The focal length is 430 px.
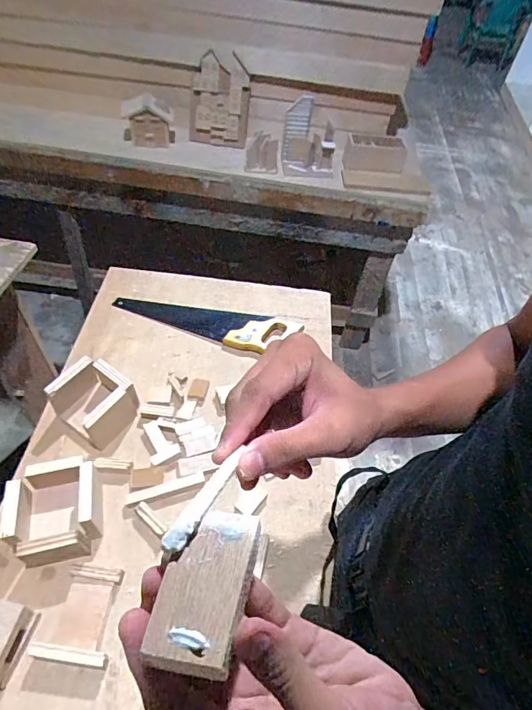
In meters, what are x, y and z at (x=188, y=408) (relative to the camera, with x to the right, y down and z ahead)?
(-0.143, 0.098, 0.792)

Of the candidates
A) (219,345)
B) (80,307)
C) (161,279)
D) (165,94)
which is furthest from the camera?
(80,307)

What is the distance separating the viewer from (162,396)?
2.613ft

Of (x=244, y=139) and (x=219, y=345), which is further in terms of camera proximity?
(x=244, y=139)

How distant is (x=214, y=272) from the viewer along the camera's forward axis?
1842 millimetres

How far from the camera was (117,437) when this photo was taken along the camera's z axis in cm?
75.8

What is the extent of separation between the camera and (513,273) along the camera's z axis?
87.69 inches

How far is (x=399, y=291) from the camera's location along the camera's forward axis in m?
2.08

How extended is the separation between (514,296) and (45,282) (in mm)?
2213

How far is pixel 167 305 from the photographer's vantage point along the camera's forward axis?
0.97 meters

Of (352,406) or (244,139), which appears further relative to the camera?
(244,139)

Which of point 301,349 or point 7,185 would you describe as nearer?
point 301,349

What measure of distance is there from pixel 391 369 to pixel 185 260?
97.0 centimetres

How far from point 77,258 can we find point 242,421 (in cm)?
170.8

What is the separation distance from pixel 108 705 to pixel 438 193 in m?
2.71

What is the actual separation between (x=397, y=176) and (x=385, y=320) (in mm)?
696

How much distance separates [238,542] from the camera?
210 mm

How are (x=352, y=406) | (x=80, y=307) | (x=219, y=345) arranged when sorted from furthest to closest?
(x=80, y=307) > (x=219, y=345) > (x=352, y=406)

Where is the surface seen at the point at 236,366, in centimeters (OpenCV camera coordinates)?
(-5.9, 2.3, 86.4)

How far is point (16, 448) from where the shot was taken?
1.45 m

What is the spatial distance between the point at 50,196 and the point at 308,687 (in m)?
1.61

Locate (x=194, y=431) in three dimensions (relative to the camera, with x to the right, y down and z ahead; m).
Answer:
(-0.126, 0.135, 0.758)

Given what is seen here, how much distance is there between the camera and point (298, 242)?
1.58 m
